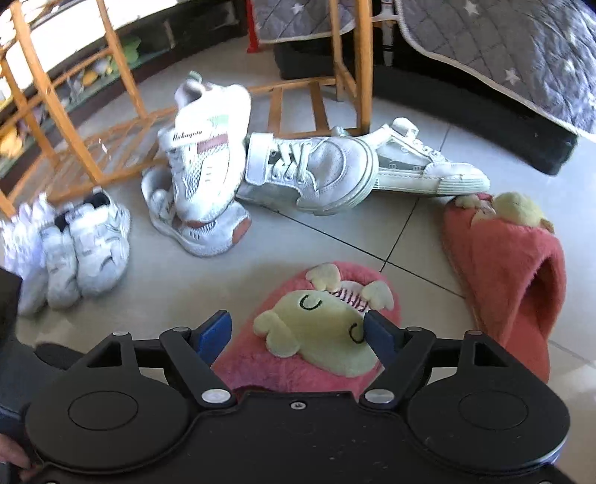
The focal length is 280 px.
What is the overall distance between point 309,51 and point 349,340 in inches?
22.83

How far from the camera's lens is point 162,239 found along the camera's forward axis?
33.5 cm

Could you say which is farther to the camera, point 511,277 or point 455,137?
point 455,137

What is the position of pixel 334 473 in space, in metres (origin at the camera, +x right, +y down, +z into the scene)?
(0.006, 0.038, 0.036)

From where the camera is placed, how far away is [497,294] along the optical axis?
18.2cm

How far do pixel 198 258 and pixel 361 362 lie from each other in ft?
0.761

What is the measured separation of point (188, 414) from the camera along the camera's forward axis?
0.159 feet

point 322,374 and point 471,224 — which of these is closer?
point 322,374

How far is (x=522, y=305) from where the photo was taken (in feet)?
0.644

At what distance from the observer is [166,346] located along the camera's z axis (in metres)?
0.077

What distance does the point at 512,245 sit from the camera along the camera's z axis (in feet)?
0.577

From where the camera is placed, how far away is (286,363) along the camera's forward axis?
0.144 m

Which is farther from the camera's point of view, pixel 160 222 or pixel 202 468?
pixel 160 222

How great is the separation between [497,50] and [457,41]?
71 mm

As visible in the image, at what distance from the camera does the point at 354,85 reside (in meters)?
0.344

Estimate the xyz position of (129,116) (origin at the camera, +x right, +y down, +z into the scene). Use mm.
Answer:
(-531, -412, 678)

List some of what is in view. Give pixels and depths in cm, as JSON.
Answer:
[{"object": "pale tiled floor", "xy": [335, 238], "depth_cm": 30.3}, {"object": "wooden chair legs", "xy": [358, 63], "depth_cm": 25.5}]

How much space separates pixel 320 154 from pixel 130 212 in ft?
1.026
